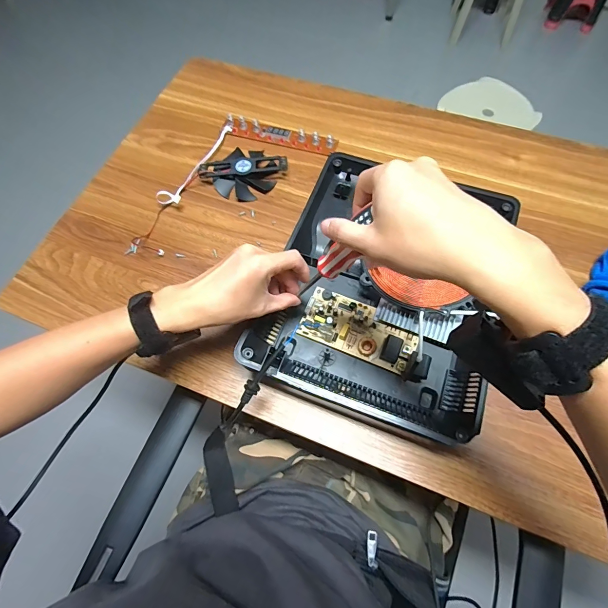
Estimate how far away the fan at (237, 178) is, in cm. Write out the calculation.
Edges: (197, 171), (276, 182)
Physical span ≈ 12.9 cm
Span in the image = √((276 - 197)² + (182 - 171)²) = 80 px
Focal length ≈ 350 px
Distance = focal length · physical span / span in the image = 350 · 12.9 / 80 = 56.4 cm
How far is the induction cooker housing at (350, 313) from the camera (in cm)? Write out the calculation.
Edges: (247, 327), (475, 437)
Physical span ≈ 33.0 cm
Span in the image = √((475 - 247)² + (437 - 327)²) = 253 px
Distance = focal length · physical span / span in the image = 350 · 33.0 / 253 = 45.7 cm
